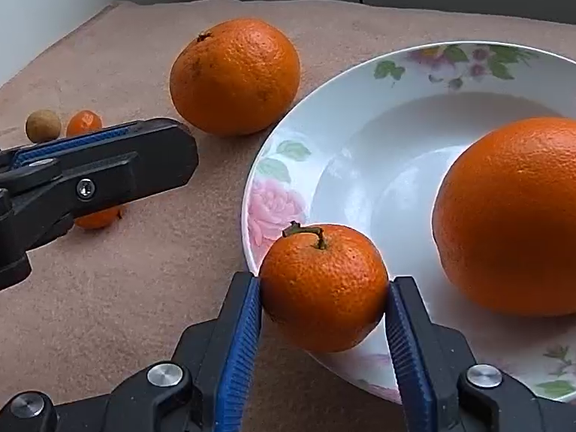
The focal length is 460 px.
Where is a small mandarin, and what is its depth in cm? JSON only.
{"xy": [324, 287], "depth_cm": 11.3}
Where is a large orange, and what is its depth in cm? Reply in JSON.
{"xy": [544, 216], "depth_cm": 11.4}
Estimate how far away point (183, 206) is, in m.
0.233
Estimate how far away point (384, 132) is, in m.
0.219
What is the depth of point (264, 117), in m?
0.242
